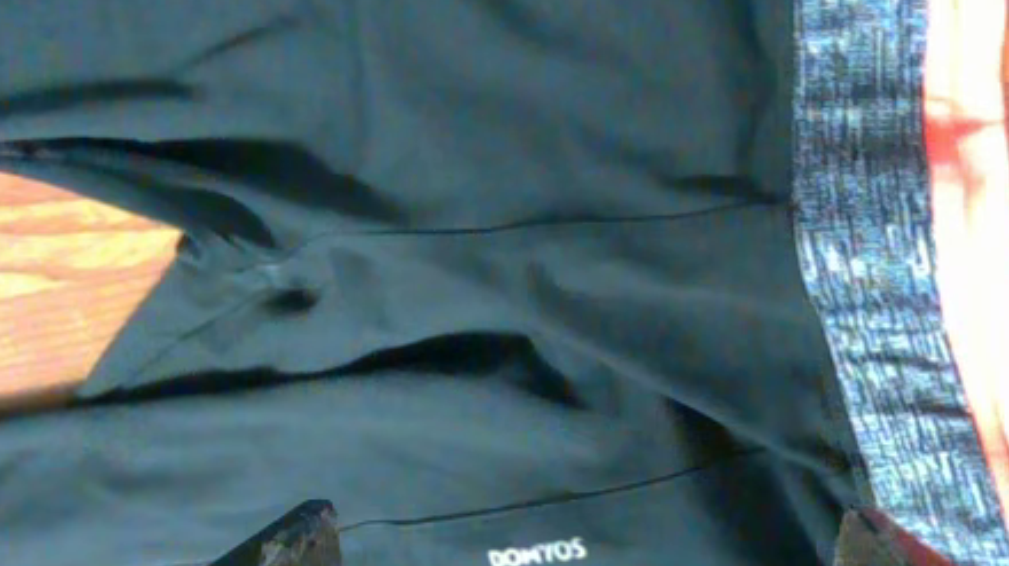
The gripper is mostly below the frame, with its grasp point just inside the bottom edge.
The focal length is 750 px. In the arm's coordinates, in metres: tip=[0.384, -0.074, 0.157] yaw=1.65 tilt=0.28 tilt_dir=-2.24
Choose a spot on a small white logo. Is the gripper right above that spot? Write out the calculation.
Small white logo: pixel (553, 553)
Where the gripper would land: (693, 282)
Gap right in the picture ~ -0.046 m
Gap up in the picture ~ -0.105 m
Picture right, in the arm's axes = (cos(yaw), sin(yaw)) = (cos(1.65), sin(1.65)) = (-0.079, 0.997)
Picture up, in the arm's axes = (-sin(yaw), cos(yaw)) = (-0.997, -0.079)
Move = gap right * picture right + gap up * picture up = -0.046 * (-0.079, 0.997) + (-0.105) * (-0.997, -0.079) = (0.108, -0.038) m
Goal = tip + move = (0.384, -0.074) + (0.108, -0.038) = (0.492, -0.112) m
Distance to move = sqrt(0.108**2 + (-0.038)**2) = 0.114 m
Lined up (within 0.02 m)? 0.114 >= 0.02, so no
